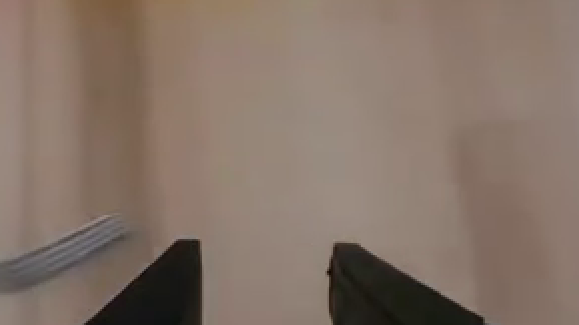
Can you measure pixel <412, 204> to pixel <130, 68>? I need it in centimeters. 12.0 cm
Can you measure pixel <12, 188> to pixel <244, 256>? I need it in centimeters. 9.5 cm
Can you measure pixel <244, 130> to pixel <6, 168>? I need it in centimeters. 9.5 cm
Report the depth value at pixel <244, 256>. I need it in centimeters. 23.1 cm
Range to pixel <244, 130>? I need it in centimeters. 24.4 cm
